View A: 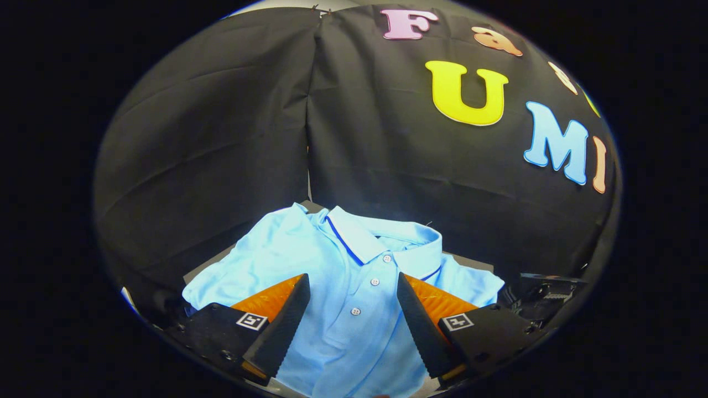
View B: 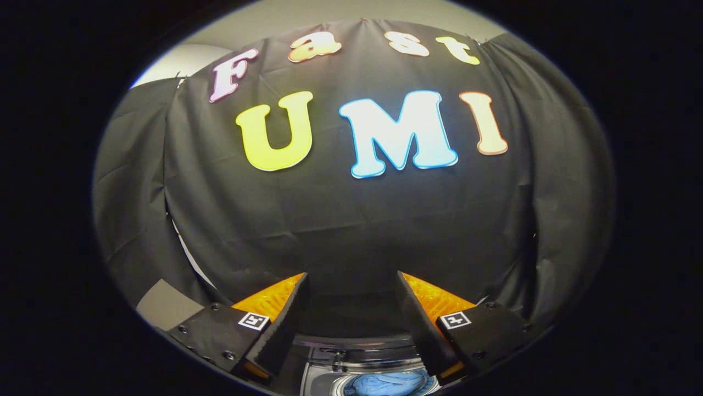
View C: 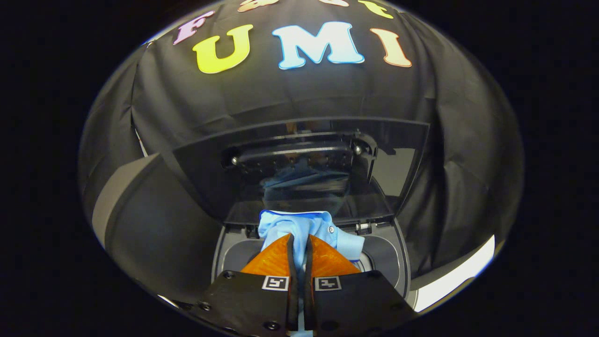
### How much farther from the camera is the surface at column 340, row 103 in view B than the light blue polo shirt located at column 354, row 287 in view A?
352 millimeters.

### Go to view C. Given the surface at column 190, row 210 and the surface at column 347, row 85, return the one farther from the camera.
The surface at column 347, row 85.

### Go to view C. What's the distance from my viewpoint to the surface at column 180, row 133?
Roughly 585 millimeters.

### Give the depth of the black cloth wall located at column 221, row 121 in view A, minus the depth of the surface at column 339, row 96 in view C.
-163 millimeters.

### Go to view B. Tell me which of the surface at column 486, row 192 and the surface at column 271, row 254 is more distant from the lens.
The surface at column 271, row 254.

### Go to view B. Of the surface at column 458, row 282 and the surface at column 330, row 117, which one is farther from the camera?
The surface at column 458, row 282.

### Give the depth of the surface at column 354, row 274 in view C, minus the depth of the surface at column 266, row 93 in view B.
-448 millimeters.

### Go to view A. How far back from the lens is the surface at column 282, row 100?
Roughly 509 millimeters.

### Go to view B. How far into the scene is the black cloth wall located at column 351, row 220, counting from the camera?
Roughly 631 millimeters.

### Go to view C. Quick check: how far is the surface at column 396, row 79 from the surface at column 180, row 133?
Roughly 1109 millimeters.

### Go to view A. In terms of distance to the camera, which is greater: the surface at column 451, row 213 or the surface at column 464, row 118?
The surface at column 451, row 213.

